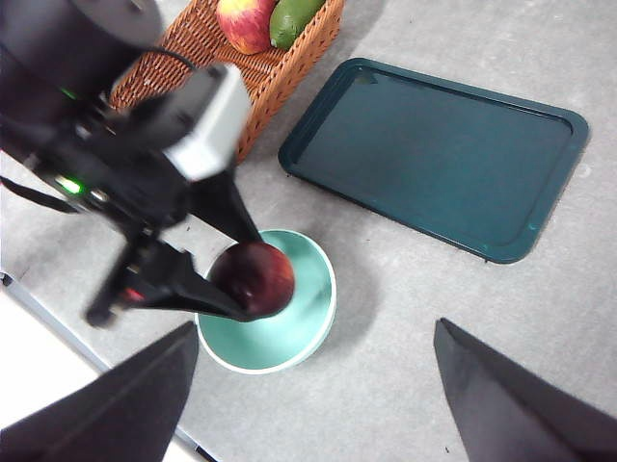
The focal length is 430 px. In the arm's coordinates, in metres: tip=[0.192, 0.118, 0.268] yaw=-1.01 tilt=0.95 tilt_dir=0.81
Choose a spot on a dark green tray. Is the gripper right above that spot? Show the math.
Dark green tray: pixel (466, 164)
Where the gripper would land: (417, 430)
Offset right in the picture ≈ 0.070 m
Offset up in the picture ≈ 0.226 m
Picture right, in the arm's axes = (cos(yaw), sin(yaw)) = (cos(-1.01), sin(-1.01)) = (0.532, -0.847)
Picture up, in the arm's axes = (-sin(yaw), cos(yaw)) = (0.847, 0.532)
Move = offset right × picture right + offset up × picture up = 0.070 × (0.532, -0.847) + 0.226 × (0.847, 0.532) = (0.229, 0.061) m
New position = tip + move = (0.192, 0.118) + (0.229, 0.061) = (0.421, 0.179) m
Length of the move = √(0.229² + 0.061²) = 0.237 m
Lined up (within 0.02 m)? 0.237 ≥ 0.02, so no
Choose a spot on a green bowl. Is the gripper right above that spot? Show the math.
Green bowl: pixel (271, 344)
Where the gripper would land: (417, 430)
Offset right in the picture ≈ -0.118 m
Offset up in the picture ≈ 0.070 m
Picture right, in the arm's axes = (cos(yaw), sin(yaw)) = (cos(-1.01), sin(-1.01)) = (0.532, -0.847)
Picture up, in the arm's axes = (-sin(yaw), cos(yaw)) = (0.847, 0.532)
Move = offset right × picture right + offset up × picture up = -0.118 × (0.532, -0.847) + 0.070 × (0.847, 0.532) = (-0.003, 0.137) m
New position = tip + move = (0.192, 0.118) + (-0.003, 0.137) = (0.189, 0.255) m
Length of the move = √((-0.003)² + 0.137²) = 0.137 m
Lined up (within 0.02 m)? 0.137 ≥ 0.02, so no
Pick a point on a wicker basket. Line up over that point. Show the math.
Wicker basket: pixel (273, 72)
Where the gripper would land: (417, 430)
Offset right in the picture ≈ -0.102 m
Offset up in the picture ≈ 0.331 m
Picture right, in the arm's axes = (cos(yaw), sin(yaw)) = (cos(-1.01), sin(-1.01)) = (0.532, -0.847)
Picture up, in the arm's axes = (-sin(yaw), cos(yaw)) = (0.847, 0.532)
Move = offset right × picture right + offset up × picture up = -0.102 × (0.532, -0.847) + 0.331 × (0.847, 0.532) = (0.226, 0.262) m
New position = tip + move = (0.192, 0.118) + (0.226, 0.262) = (0.418, 0.380) m
Length of the move = √(0.226² + 0.262²) = 0.346 m
Already lined up (within 0.02 m)? 0.346 ≥ 0.02, so no
